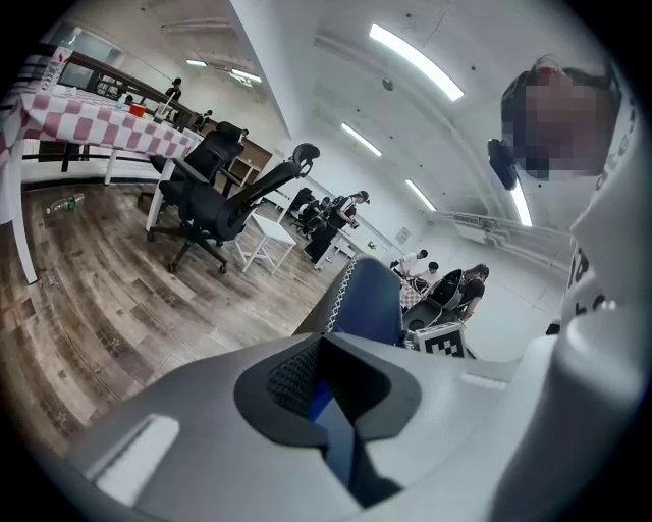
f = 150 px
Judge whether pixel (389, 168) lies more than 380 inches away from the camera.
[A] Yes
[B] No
B
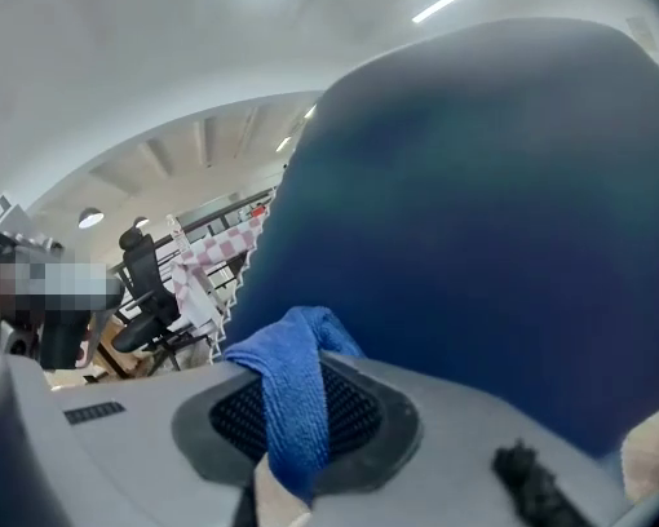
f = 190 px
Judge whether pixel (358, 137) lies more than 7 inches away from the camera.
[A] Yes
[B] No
B
